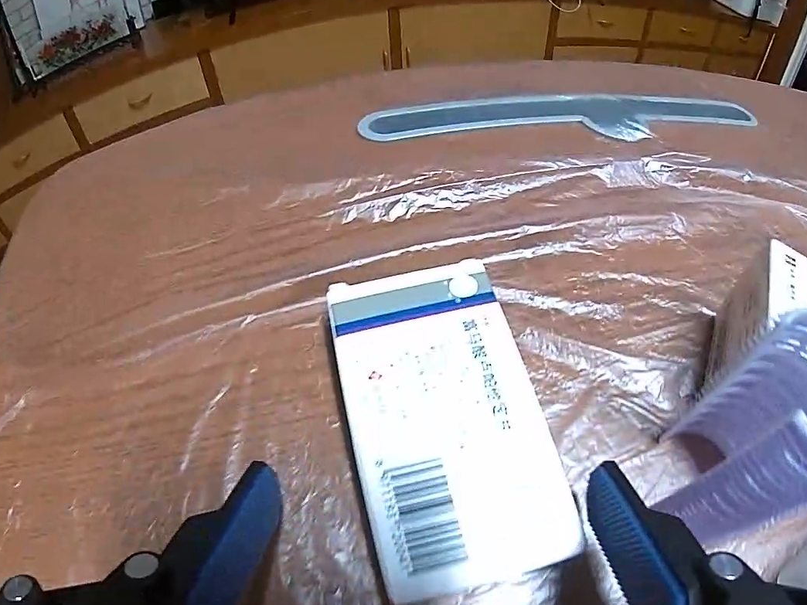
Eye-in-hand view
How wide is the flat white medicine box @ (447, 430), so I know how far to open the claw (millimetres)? 52 millimetres
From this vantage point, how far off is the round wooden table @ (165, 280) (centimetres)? 16.8 centimetres
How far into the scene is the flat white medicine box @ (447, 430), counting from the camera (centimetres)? 12.2 centimetres
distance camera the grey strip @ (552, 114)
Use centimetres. 22.7 centimetres
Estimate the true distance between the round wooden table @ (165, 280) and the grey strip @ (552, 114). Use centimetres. 20.6 centimetres
